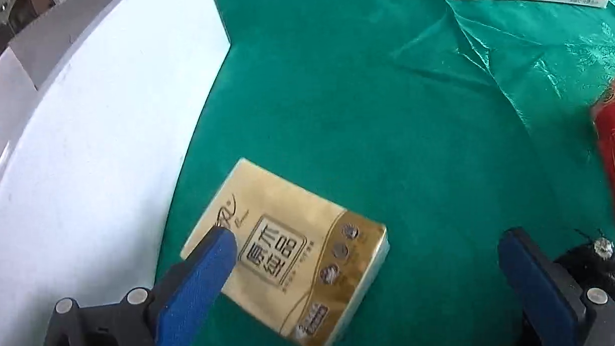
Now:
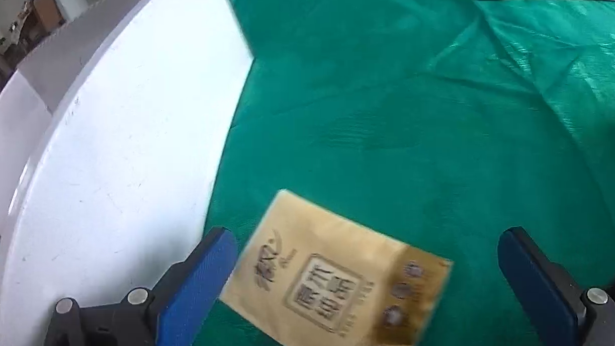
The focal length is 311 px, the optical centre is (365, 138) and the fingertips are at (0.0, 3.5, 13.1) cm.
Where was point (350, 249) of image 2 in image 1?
[295, 211]
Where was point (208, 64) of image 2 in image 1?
[185, 47]
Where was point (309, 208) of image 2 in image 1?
[263, 174]
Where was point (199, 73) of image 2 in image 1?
[175, 55]
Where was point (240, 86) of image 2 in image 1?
[216, 69]
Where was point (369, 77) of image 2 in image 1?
[335, 64]
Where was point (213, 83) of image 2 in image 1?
[189, 65]
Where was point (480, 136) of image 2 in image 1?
[432, 121]
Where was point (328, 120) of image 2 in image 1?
[291, 101]
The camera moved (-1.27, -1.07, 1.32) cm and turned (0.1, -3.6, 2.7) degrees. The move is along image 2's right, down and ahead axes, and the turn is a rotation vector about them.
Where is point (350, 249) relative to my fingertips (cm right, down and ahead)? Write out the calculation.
Match in image 1: (295, 211)
Lens distortion: small
With the camera's turn undone = (295, 211) rotated by (-0.1, 3.6, -2.7) degrees = (319, 213)
Disparity in y = 213 - 249 = -36 px
Pixels from centre = 213 - 138 = 75 px
Depth = (focal length * move down - pixels from centre * move ahead) / disparity = (311 * (-1.07) - 75 * 1.32) / (-36) = (-332.77 - 99) / (-36) = -431.77 / (-36) = 12.0 cm
Right of the camera ~ -0.6 cm
Down from the camera ~ 4.5 cm
Offset = (right, down, depth) - fingertips = (-0.6, 4.5, 12.0) - (0.0, 3.5, 13.1) = (-0.6, 1.0, -1.1) cm
Would the fingertips close on that exact spot? yes
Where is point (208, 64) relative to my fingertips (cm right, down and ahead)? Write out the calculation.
Match in image 1: (185, 47)
Lens distortion: too large to triangulate
Depth ~ 16.6 cm
Right of the camera ~ -9.5 cm
Down from the camera ~ -4.5 cm
Offset = (right, down, depth) - fingertips = (-9.5, -4.5, 16.6) - (0.0, 3.5, 13.1) = (-9.5, -8.0, 3.5) cm
Would the fingertips close on that exact spot? no
